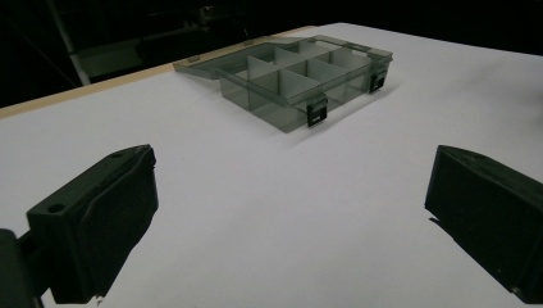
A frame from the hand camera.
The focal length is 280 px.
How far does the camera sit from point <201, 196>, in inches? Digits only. 8.8
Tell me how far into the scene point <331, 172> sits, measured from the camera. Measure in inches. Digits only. 9.6
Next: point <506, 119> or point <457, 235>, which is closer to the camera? point <457, 235>
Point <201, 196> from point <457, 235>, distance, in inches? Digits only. 7.2
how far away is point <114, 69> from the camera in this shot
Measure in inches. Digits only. 56.8
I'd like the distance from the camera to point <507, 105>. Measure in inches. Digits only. 13.1
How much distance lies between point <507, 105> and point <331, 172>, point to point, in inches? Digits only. 10.2
